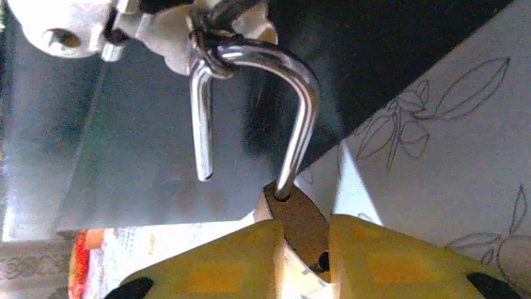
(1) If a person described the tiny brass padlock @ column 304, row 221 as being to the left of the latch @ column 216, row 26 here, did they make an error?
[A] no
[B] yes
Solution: B
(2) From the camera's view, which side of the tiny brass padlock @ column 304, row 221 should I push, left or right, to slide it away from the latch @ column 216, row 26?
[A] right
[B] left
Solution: B
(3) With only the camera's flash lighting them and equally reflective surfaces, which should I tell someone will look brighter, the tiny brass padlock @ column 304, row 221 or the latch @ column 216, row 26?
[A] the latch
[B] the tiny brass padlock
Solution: A
